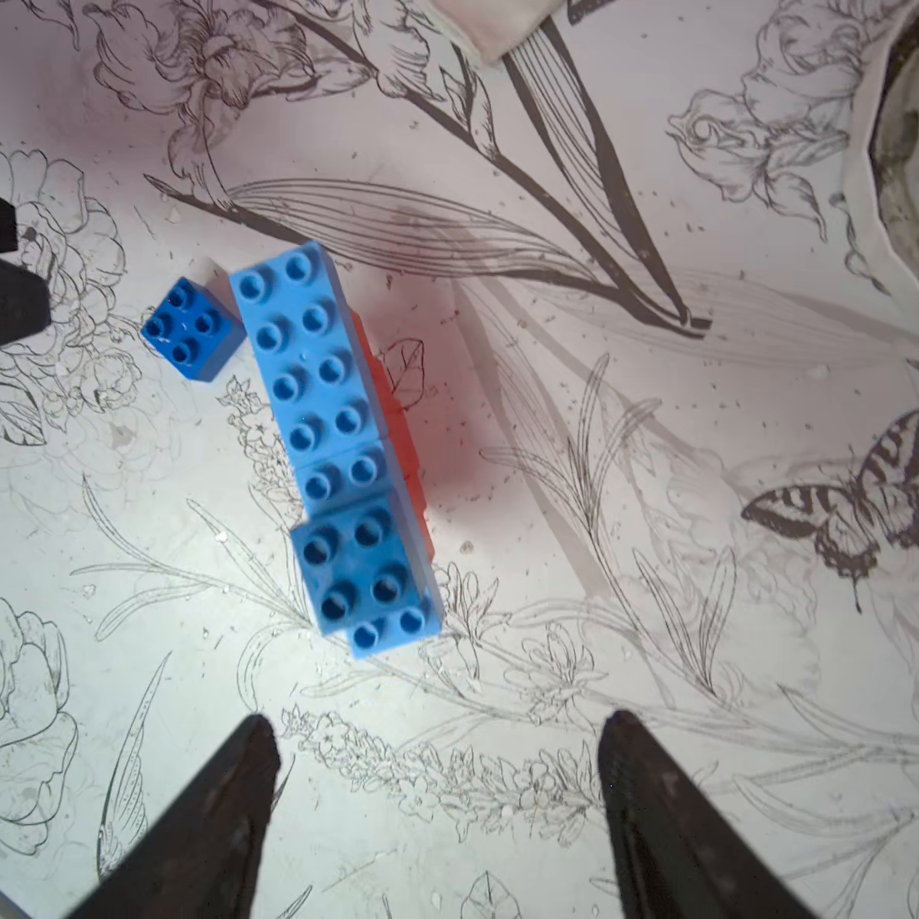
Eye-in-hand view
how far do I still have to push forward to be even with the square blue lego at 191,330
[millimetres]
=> Around 167 millimetres to go.
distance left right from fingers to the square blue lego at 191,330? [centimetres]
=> Just about 11.3 centimetres left.
